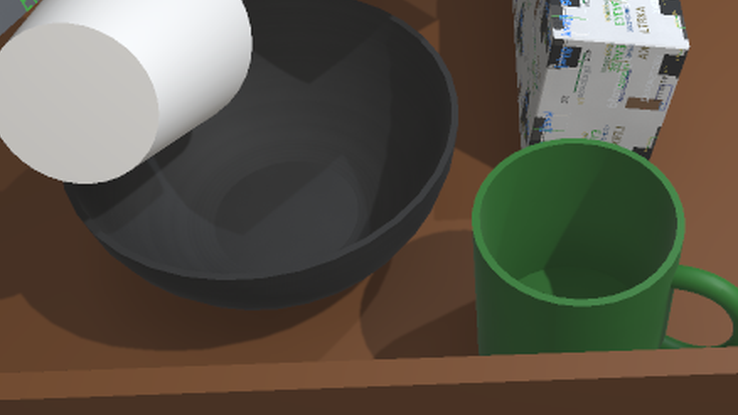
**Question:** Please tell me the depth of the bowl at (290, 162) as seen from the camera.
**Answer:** That's 0.574 m.

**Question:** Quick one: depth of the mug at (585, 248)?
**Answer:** Somewhere near 0.502 m.

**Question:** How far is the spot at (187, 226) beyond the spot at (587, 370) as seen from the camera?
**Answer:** 0.198 m behind.

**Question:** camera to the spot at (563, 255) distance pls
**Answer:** It's 0.508 m away.

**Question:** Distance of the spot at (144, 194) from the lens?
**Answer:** It's 0.543 m away.

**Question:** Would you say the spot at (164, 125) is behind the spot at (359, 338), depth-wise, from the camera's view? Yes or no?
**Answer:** no

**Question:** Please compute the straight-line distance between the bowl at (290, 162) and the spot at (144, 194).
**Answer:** About 0.075 m, straight-line.

